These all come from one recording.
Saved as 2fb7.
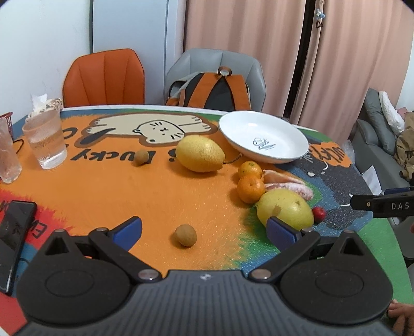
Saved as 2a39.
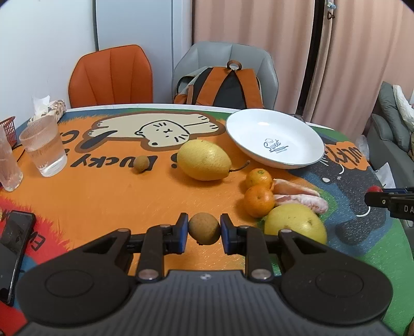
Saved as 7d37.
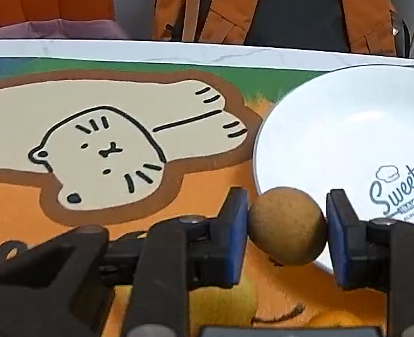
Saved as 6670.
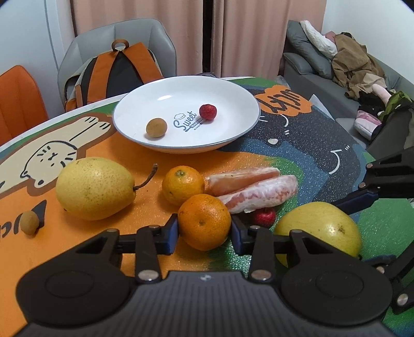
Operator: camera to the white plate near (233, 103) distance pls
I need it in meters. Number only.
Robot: 0.30
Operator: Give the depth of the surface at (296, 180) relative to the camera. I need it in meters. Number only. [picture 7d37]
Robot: 0.32
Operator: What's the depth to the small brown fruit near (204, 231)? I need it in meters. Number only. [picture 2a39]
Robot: 0.14
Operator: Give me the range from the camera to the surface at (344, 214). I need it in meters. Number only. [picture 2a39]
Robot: 0.26
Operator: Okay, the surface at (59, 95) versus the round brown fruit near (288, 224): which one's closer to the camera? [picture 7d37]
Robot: round brown fruit near (288, 224)
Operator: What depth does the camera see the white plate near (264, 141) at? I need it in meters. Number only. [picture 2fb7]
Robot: 0.43
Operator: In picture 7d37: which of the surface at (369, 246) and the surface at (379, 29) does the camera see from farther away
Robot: surface at (379, 29)
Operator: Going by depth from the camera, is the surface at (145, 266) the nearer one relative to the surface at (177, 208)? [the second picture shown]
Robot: Yes.
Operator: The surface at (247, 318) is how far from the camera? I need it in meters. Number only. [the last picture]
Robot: 0.04
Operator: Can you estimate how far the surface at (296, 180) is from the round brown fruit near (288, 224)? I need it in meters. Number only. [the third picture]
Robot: 0.19
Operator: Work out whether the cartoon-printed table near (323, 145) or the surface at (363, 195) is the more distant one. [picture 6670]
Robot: cartoon-printed table near (323, 145)
